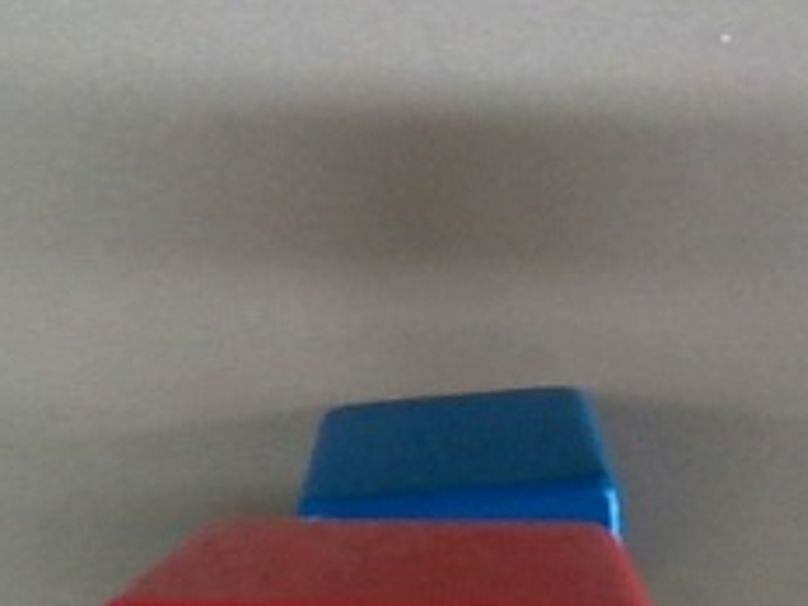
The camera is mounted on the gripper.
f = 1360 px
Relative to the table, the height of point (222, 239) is 0.0 cm.
